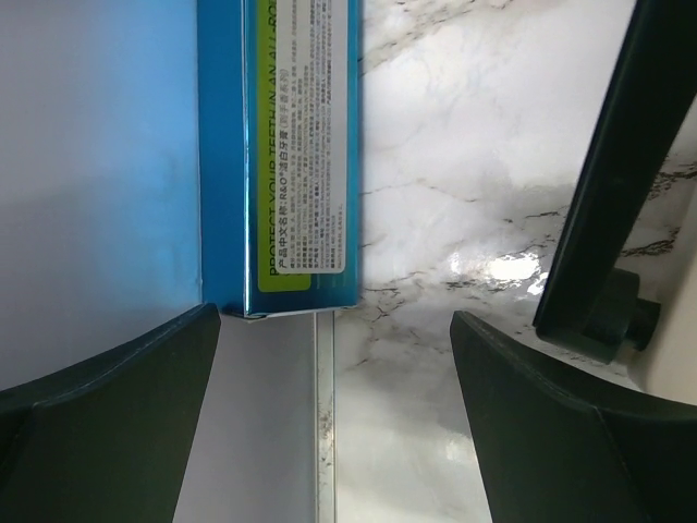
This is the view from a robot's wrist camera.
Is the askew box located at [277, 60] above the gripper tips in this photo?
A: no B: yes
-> B
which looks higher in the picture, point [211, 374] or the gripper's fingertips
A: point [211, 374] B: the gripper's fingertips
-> B
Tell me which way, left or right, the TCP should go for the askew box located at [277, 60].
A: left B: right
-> A
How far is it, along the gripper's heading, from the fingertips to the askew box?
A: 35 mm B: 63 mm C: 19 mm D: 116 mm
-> B
